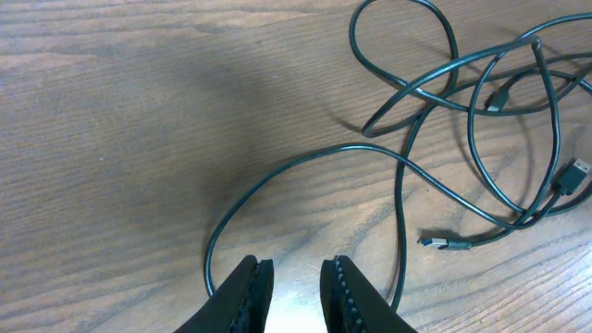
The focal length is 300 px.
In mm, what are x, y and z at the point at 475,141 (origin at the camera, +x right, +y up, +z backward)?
(157, 22, -264)

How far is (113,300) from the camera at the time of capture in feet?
0.633

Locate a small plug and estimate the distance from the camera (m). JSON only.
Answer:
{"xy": [439, 242], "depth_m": 0.232}

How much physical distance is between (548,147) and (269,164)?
256 mm

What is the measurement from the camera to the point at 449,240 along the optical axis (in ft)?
0.764

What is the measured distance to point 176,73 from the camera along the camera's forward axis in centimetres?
24.0

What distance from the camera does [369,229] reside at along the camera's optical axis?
23.0cm

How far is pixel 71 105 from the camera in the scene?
0.221 meters

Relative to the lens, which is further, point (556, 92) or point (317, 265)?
point (556, 92)

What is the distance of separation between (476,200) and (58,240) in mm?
313

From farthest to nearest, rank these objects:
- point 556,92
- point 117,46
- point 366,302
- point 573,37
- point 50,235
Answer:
point 573,37, point 556,92, point 117,46, point 50,235, point 366,302

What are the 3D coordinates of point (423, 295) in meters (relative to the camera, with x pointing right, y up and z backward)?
(0.093, -0.096, -0.223)

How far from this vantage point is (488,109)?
0.272 metres

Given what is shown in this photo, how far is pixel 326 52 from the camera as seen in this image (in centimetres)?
26.6

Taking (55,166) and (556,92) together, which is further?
(556,92)

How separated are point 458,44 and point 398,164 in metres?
0.144

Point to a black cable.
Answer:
(296, 161)

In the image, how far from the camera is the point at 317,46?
0.266m

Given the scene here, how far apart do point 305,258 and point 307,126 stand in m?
0.103
